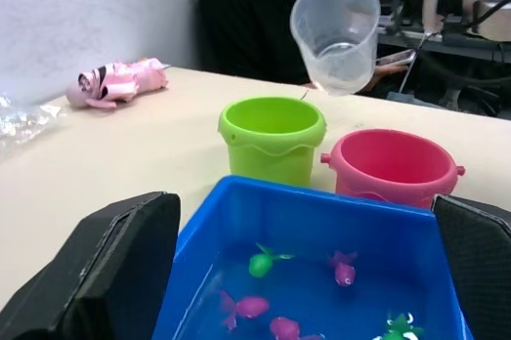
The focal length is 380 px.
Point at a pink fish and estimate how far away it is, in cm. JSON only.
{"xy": [341, 262], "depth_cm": 31.1}
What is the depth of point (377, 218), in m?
0.292
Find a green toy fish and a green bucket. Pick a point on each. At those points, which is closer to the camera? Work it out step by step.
Green toy fish: at (261, 262), depth ≈ 30.7 cm
Green bucket: at (272, 135), depth ≈ 36.3 cm
Depths: 30.7 < 36.3
Answer: green toy fish
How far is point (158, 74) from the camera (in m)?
0.683
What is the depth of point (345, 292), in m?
0.295
